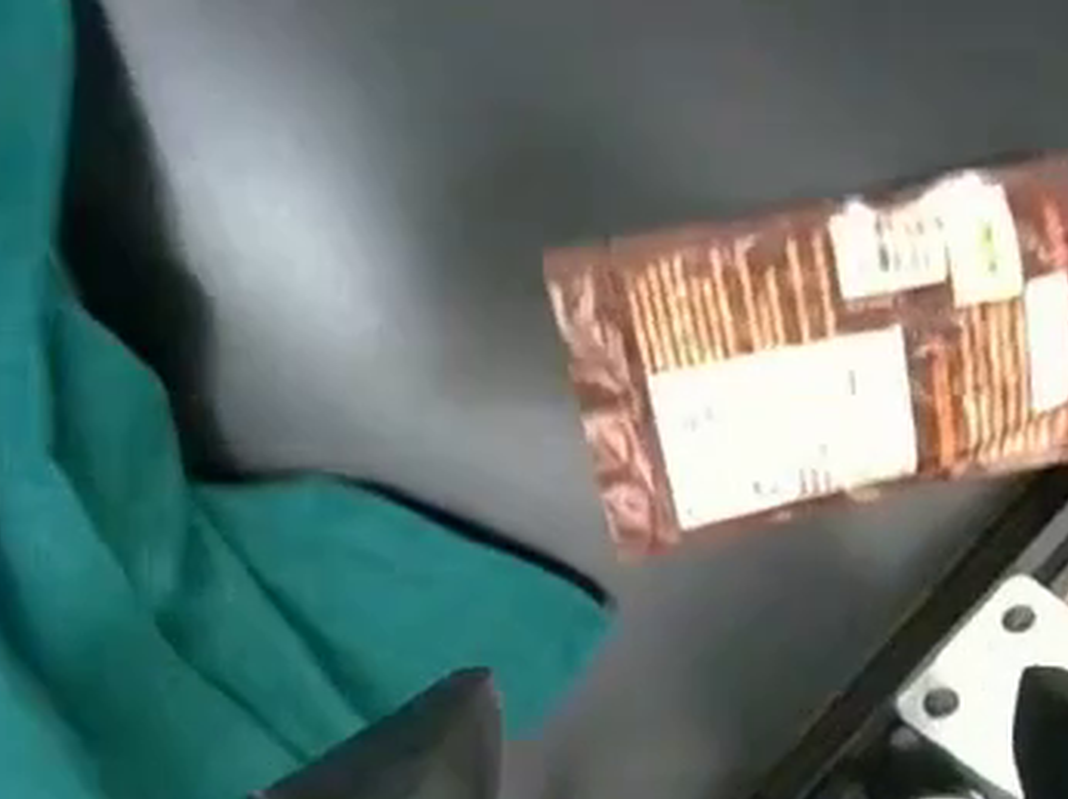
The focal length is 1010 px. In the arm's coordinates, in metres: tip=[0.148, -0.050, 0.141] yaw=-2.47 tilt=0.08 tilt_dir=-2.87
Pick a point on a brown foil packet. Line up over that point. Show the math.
Brown foil packet: pixel (822, 350)
Spot straight below the gripper: (682, 390)
Gap right in the image ≈ 0.034 m
Gap up in the image ≈ 0.010 m
Image right, in the arm's axes = (cos(yaw), sin(yaw)) = (cos(-2.47), sin(-2.47)) = (-0.783, -0.622)
Image up, in the arm's axes = (-sin(yaw), cos(yaw)) = (0.622, -0.783)
Move = gap right × image right + gap up × image up = 0.034 × (-0.783, -0.622) + 0.010 × (0.622, -0.783) = (-0.020, -0.029) m
New position = tip + move = (0.148, -0.050) + (-0.020, -0.029) = (0.128, -0.079) m
Distance to move = √((-0.020)² + (-0.029)²) = 0.035 m
Lined up before the move (within 0.02 m)? 0.035 ≥ 0.02, so no
